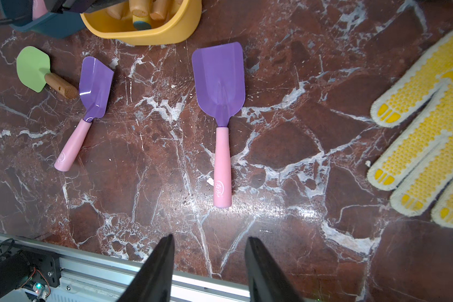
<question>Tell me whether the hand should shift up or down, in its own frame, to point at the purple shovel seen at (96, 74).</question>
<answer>Up</answer>
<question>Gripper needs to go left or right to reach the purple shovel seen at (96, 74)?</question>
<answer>Left</answer>
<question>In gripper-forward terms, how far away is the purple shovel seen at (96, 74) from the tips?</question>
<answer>0.259 m</answer>
